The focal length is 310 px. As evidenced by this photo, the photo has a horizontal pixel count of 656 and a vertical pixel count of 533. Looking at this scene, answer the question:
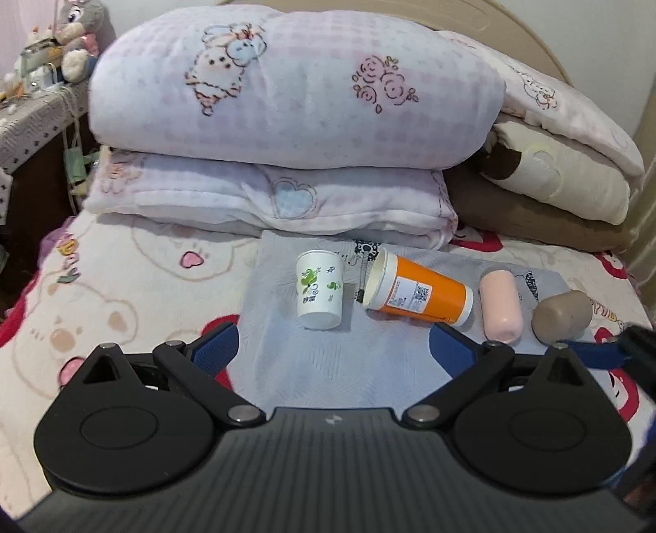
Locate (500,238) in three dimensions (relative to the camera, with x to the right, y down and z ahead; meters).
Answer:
(0.371, -0.034, 0.598)

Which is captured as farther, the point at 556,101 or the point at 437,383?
the point at 556,101

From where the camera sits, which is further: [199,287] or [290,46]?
[199,287]

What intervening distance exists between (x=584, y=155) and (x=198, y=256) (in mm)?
794

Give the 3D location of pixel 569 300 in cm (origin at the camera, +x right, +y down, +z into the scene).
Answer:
(36.9, 7.2, 36.3)

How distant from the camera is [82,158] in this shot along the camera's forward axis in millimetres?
799

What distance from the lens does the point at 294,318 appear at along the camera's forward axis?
37.9 cm

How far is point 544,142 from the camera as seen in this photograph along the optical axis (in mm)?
462

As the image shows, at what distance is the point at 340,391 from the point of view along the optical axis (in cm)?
31.6

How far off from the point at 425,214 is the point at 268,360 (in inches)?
11.89

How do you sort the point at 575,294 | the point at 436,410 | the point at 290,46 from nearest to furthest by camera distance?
1. the point at 436,410
2. the point at 290,46
3. the point at 575,294

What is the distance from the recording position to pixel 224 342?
0.399 ft

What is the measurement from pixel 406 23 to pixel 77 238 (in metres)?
0.66

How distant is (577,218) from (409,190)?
505mm

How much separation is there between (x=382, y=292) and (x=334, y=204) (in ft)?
0.52

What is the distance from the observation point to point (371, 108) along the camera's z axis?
13.37 inches

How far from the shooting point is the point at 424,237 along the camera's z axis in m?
0.49

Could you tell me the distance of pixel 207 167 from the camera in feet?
1.36

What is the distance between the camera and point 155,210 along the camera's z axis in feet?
1.35

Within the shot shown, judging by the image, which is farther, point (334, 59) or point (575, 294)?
point (575, 294)

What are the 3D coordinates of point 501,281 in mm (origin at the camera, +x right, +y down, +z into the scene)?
(248, 41, 398)

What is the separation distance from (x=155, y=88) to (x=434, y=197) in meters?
0.43

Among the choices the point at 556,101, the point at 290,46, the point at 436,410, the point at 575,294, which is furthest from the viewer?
the point at 556,101
